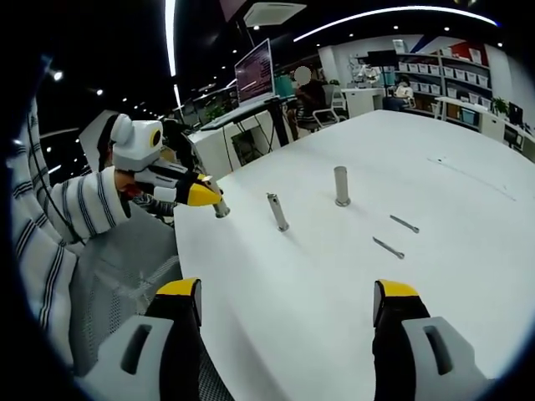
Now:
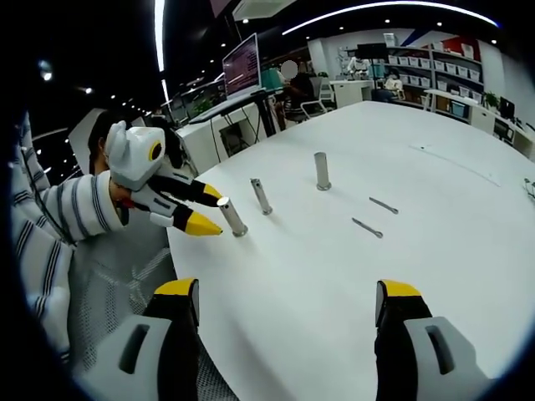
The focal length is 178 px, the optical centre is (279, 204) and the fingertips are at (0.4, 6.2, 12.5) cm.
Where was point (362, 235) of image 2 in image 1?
[383, 255]
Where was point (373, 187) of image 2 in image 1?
[393, 203]
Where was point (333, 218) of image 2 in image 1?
[351, 236]
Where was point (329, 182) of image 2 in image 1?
[348, 198]
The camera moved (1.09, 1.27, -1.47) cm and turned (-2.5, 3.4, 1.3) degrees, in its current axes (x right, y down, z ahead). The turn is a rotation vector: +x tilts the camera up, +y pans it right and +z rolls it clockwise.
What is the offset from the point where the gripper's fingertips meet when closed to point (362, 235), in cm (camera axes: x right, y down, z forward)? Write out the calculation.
Same point in image 1: (383, 255)
Lens distortion: too large to triangulate
Depth by eye ≈ 21.2 cm
Right of the camera ≈ 10.9 cm
Down from the camera ≈ 4.0 cm
Offset = (right, down, depth) - fingertips = (10.9, 4.0, 21.2) - (0.4, 6.2, 12.5) = (10.5, -2.2, 8.7) cm
Would closing now pinch that exact spot? no
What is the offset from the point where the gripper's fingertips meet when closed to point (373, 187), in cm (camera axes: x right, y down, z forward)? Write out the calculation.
Same point in image 1: (393, 203)
Lens distortion: too large to triangulate
Depth by eye ≈ 27.6 cm
Right of the camera ≈ 16.2 cm
Down from the camera ≈ -3.0 cm
Offset = (right, down, depth) - fingertips = (16.2, -3.0, 27.6) - (0.4, 6.2, 12.5) = (15.8, -9.2, 15.1) cm
Would closing now pinch that exact spot? no
